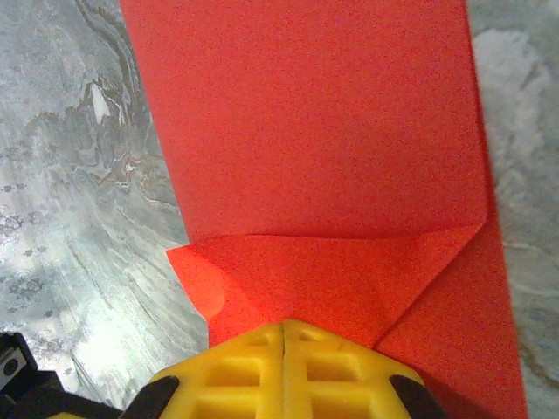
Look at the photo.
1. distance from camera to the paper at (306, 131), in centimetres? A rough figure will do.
The paper at (306, 131) sits about 7 centimetres away.
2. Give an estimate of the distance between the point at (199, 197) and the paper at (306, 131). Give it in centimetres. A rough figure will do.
My estimate is 5 centimetres.
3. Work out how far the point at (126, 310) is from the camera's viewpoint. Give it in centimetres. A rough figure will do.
Roughly 23 centimetres.
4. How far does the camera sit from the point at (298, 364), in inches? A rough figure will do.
The point at (298, 364) sits about 3 inches away.
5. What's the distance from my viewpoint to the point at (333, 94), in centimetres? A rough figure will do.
Its depth is about 6 centimetres.
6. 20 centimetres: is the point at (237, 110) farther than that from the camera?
nope
